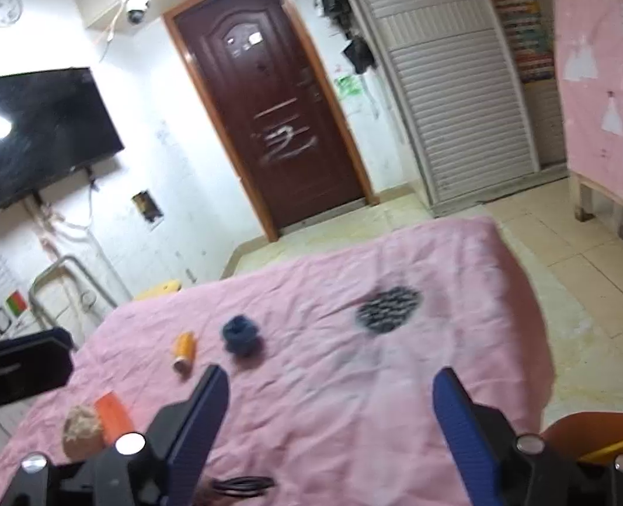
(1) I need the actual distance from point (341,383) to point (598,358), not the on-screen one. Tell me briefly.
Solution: Roughly 108.1 cm.
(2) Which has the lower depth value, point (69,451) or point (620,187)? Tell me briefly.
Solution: Point (69,451), by the look of it.
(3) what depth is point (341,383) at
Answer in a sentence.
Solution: I'd estimate 21.7 cm.
